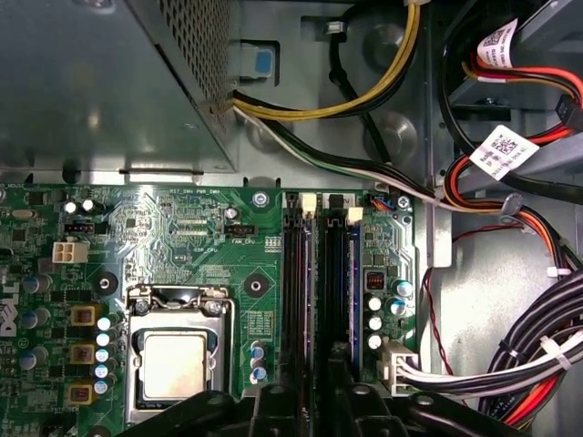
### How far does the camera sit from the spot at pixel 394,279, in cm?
17.9 centimetres

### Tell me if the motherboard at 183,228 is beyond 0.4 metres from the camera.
No

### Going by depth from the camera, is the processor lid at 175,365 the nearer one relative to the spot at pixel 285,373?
No

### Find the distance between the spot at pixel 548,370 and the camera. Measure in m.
0.125 metres

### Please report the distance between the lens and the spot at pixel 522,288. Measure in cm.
20.2 centimetres

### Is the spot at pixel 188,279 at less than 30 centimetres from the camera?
Yes

